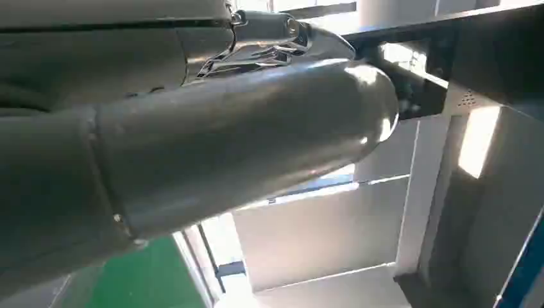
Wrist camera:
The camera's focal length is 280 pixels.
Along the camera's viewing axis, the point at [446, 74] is 14.9 in out.
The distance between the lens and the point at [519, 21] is 13.9 in.
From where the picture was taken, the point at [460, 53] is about 14.5 in away.
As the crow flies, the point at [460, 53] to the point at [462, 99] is 2.7 in.
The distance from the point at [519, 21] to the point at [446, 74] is 4.1 in.
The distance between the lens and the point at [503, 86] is 15.5 in.
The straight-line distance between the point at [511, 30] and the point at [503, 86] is 3.0 in.
